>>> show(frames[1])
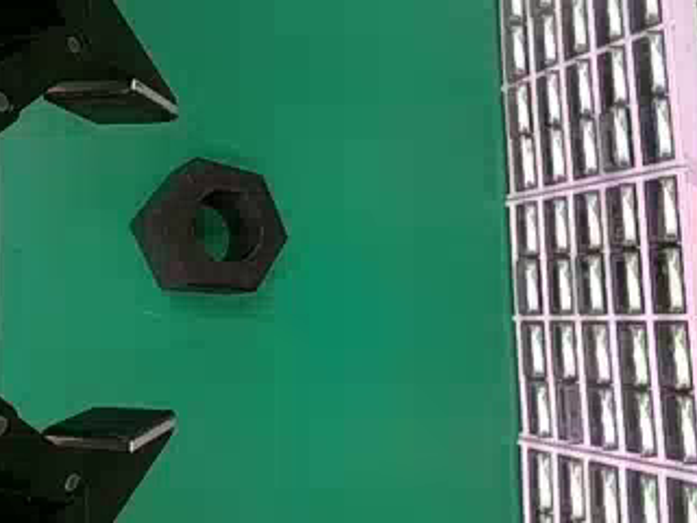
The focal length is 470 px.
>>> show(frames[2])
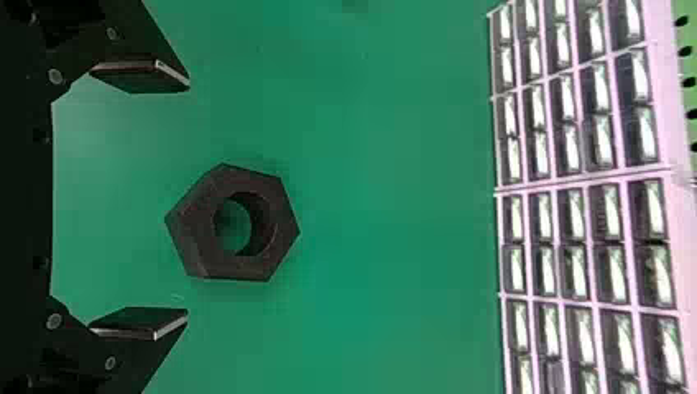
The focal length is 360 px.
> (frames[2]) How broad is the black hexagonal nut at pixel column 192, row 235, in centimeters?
Somewhere near 9.9 cm.
